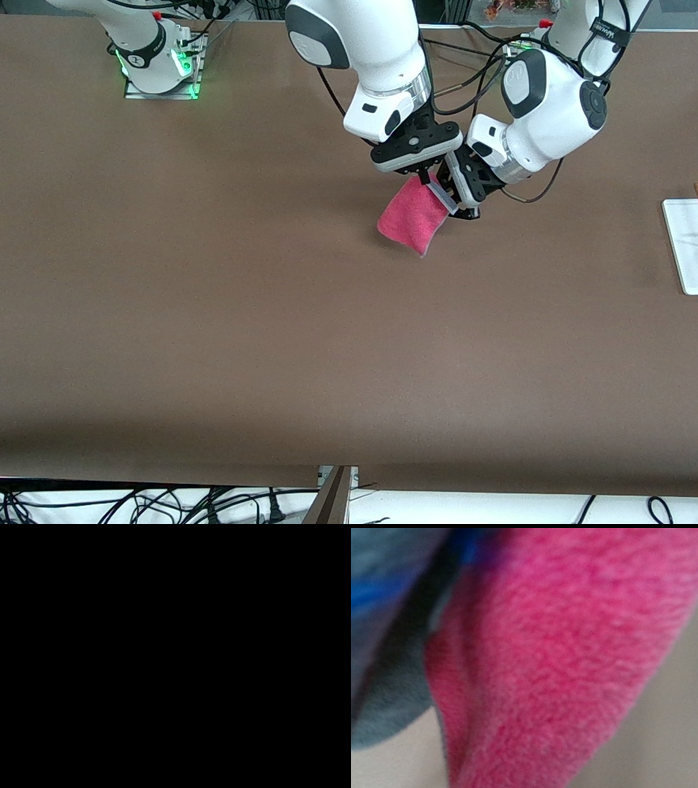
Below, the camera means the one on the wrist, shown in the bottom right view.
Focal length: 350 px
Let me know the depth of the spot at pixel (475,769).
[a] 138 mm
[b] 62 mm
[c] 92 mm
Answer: [c] 92 mm
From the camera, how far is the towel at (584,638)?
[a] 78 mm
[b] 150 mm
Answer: [a] 78 mm
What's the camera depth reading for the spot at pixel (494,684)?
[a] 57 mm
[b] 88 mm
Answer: [b] 88 mm
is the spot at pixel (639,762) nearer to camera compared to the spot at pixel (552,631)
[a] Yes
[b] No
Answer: [b] No
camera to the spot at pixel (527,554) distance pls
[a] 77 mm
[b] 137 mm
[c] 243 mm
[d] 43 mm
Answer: [a] 77 mm
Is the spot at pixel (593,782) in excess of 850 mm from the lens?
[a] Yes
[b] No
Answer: [b] No
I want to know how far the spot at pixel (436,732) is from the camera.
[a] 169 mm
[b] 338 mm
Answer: [b] 338 mm
